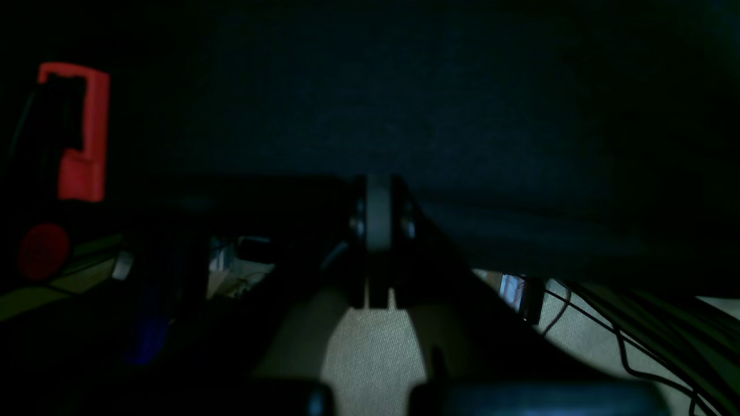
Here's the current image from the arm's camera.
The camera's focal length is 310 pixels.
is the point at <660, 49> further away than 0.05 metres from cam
Yes
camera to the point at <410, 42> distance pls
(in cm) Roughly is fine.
12 centimetres
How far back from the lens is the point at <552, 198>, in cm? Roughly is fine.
12 centimetres
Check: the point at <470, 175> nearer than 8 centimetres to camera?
No
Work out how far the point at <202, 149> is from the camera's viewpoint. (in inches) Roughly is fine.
5 inches
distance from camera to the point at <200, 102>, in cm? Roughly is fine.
13 centimetres
